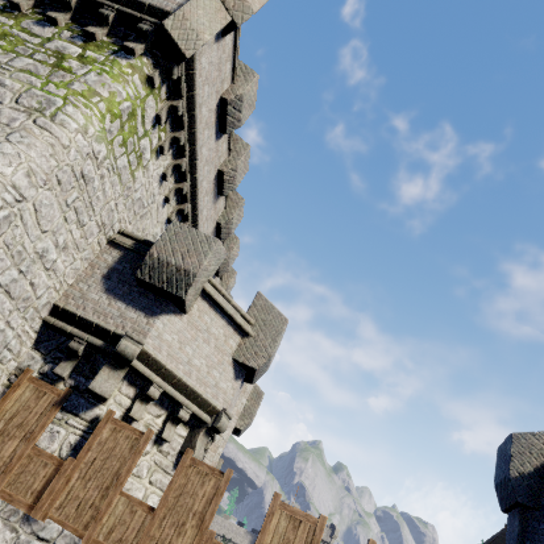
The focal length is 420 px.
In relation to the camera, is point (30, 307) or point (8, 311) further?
point (30, 307)

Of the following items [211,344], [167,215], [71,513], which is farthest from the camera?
[167,215]

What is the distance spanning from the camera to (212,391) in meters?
11.0

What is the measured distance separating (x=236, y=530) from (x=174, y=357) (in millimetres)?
81010

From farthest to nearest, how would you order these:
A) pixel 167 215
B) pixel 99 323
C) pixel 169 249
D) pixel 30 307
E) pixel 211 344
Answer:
1. pixel 167 215
2. pixel 211 344
3. pixel 169 249
4. pixel 99 323
5. pixel 30 307

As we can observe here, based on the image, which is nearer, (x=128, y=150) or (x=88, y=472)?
(x=88, y=472)

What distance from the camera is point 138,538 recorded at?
318 inches

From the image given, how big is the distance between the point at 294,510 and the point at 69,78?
9.96m

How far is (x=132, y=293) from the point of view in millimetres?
10323

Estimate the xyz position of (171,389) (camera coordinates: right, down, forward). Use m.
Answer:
(-2.42, 2.82, 10.29)

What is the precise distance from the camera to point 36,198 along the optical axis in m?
7.86

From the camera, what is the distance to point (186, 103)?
11.2m

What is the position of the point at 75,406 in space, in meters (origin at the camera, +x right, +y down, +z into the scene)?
(-4.22, 2.87, 9.20)

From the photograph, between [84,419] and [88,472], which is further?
[84,419]

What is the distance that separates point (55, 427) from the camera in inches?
352

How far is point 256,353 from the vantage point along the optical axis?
38.6 feet

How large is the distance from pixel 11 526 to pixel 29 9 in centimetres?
1100

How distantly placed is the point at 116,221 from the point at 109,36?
4.34 metres

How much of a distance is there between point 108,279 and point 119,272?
32cm

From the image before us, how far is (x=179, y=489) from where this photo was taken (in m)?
8.59

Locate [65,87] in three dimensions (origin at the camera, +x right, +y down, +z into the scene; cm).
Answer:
(-418, -374, 851)

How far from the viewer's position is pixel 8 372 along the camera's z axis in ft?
30.6

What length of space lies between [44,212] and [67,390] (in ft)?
12.7
